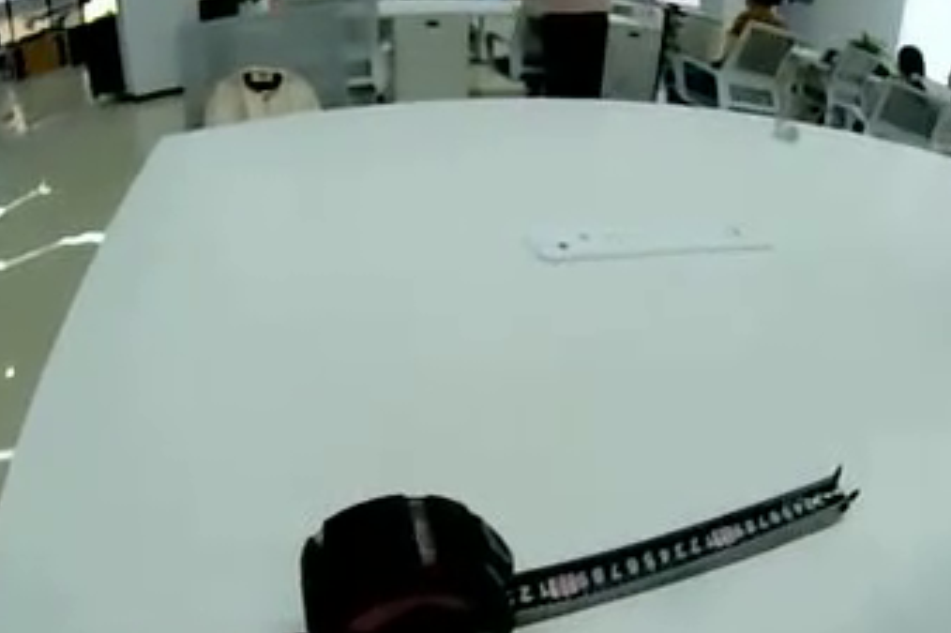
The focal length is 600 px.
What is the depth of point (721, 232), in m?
0.62
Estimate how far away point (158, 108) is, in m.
3.87
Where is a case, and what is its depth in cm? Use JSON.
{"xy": [409, 578], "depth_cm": 20.9}
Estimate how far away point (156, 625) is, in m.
0.26
